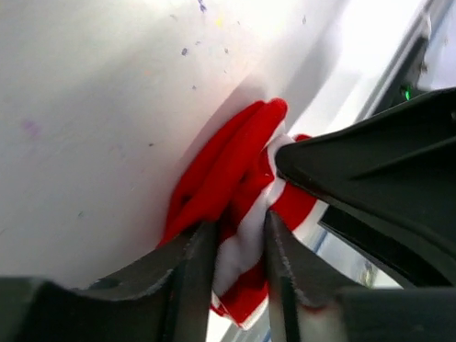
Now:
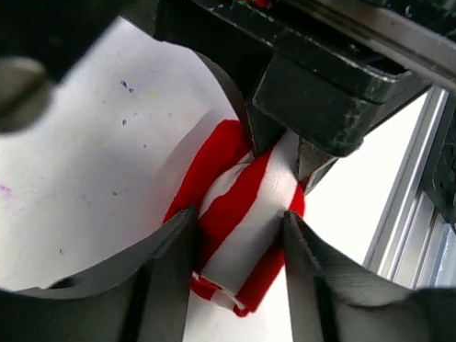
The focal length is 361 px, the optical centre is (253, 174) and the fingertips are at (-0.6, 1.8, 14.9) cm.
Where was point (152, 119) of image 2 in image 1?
[210, 53]
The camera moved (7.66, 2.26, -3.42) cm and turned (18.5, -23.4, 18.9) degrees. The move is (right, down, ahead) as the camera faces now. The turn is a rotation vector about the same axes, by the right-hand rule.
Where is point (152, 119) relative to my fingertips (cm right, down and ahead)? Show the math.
In image 1: (210, 53)
Lens distortion: small
Without the rotation = (210, 53) rotated by (-18.5, 23.4, -18.9) degrees = (340, 168)
Parallax in x = 340 - 152 = 188 px
Pixels from centre = 340 - 253 = 87 px
Depth = (focal length * move right - pixels from centre * move ahead) / parallax = (361 * 7.66 - 87 * (-3.42)) / 188 = (2765.26 - (-297.54)) / 188 = 3062.8 / 188 = 16.3 cm
Right of the camera = (x - centre x) * depth / focal length = (152 - 253) * 16.3 / 361 = -4.6 cm
Down from the camera = (y - centre y) * depth / focal length = (119 - 174) * 16.3 / 361 = -2.5 cm
From the fingertips = (right, down, depth) - fingertips = (-4.6, -2.5, 16.3) - (-0.6, 1.8, 14.9) = (-4.0, -4.3, 1.4) cm
Between the fingers? no
